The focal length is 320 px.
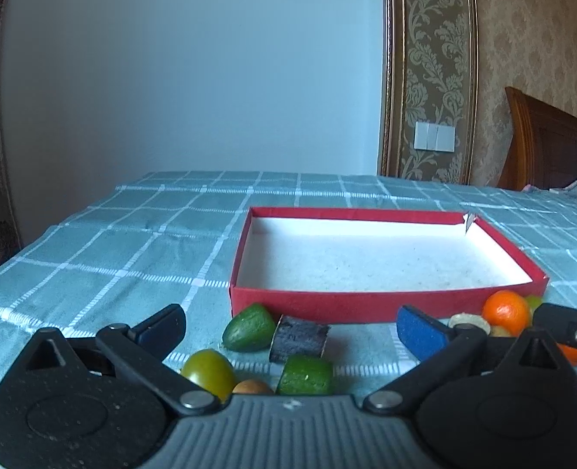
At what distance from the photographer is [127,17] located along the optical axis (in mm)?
689

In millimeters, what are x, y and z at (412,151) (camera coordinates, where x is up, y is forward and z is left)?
(265, 952, -396)

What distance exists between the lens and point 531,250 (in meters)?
0.381

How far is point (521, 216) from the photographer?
1.707 feet

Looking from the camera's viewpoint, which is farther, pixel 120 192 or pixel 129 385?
pixel 120 192

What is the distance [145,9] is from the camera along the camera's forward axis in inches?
27.34

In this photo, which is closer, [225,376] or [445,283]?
[225,376]

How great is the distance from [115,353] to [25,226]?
1.122 m

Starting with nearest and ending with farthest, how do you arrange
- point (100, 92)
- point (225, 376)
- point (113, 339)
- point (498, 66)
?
point (113, 339)
point (225, 376)
point (100, 92)
point (498, 66)

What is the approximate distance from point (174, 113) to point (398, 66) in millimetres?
678

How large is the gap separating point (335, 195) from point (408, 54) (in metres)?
0.604

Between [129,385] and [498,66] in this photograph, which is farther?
[498,66]

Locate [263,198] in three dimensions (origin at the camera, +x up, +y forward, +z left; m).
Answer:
(0.063, 0.563, 0.045)

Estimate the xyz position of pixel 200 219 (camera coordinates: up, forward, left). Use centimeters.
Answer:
(2.1, 45.5, 12.7)

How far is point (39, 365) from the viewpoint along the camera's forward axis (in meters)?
0.068

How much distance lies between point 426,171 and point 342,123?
0.331m

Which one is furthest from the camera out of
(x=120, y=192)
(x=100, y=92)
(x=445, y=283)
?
(x=100, y=92)

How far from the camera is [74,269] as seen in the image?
30.7 centimetres

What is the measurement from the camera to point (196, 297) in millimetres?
283

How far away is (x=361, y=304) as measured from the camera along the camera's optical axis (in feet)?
0.781

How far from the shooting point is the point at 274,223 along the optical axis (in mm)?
406

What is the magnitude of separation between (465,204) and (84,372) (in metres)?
0.657

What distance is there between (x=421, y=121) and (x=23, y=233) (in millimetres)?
1380
